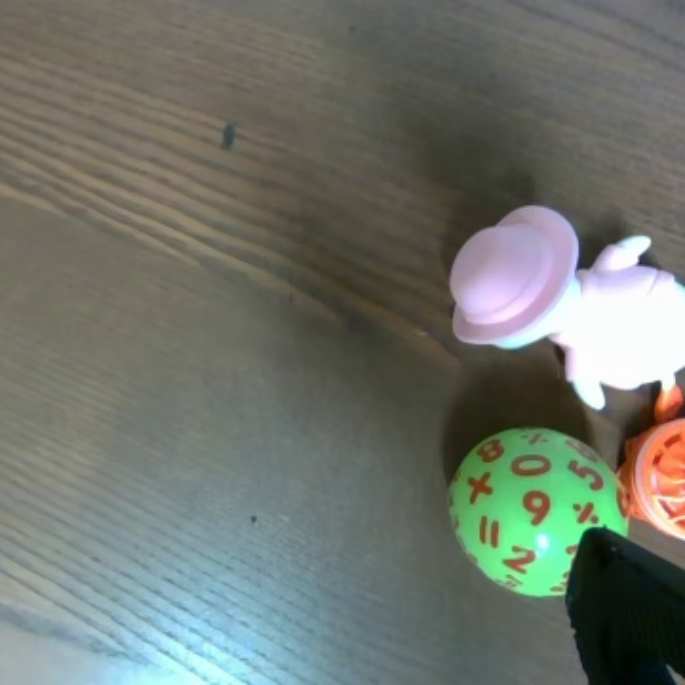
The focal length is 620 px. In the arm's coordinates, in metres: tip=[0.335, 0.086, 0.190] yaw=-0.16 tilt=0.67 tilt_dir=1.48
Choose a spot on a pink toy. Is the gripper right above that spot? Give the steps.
Pink toy: pixel (623, 316)
Spot straight below the gripper: (282, 505)
Error right in the picture ~ 0.143 m
Error up in the picture ~ 0.079 m
Picture right, in the arm's axes = (cos(yaw), sin(yaw)) = (cos(-0.16), sin(-0.16)) = (0.987, -0.159)
Picture up, in the arm's axes = (-sin(yaw), cos(yaw)) = (0.159, 0.987)
Move = error right * picture right + error up * picture up = 0.143 * (0.987, -0.159) + 0.079 * (0.159, 0.987) = (0.154, 0.055) m
New position = tip + move = (0.335, 0.086) + (0.154, 0.055) = (0.489, 0.141) m
Distance to move = sqrt(0.154**2 + 0.055**2) = 0.164 m
Lined up (within 0.02 m)? 0.164 >= 0.02, so no
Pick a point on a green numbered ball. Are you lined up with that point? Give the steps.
Green numbered ball: pixel (533, 486)
Spot straight below the gripper: (282, 505)
Error right in the picture ~ 0.094 m
Error up in the picture ~ 0.010 m
Picture right, in the arm's axes = (cos(yaw), sin(yaw)) = (cos(-0.16), sin(-0.16)) = (0.987, -0.159)
Picture up, in the arm's axes = (-sin(yaw), cos(yaw)) = (0.159, 0.987)
Move = error right * picture right + error up * picture up = 0.094 * (0.987, -0.159) + 0.010 * (0.159, 0.987) = (0.094, -0.005) m
New position = tip + move = (0.335, 0.086) + (0.094, -0.005) = (0.429, 0.081) m
Distance to move = sqrt(0.094**2 + (-0.005)**2) = 0.094 m
Lined up (within 0.02 m)? 0.094 >= 0.02, so no
